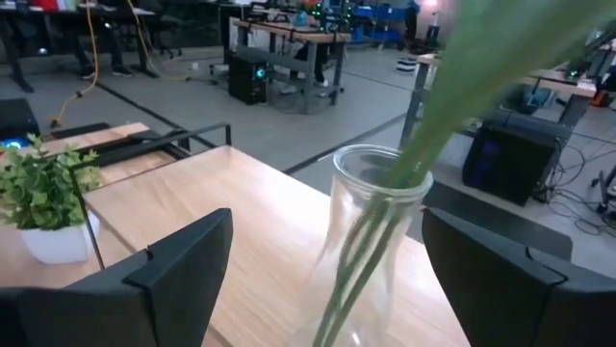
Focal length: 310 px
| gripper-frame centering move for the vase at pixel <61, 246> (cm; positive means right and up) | [-33, -18] |
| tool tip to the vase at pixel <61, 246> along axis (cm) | 24 |
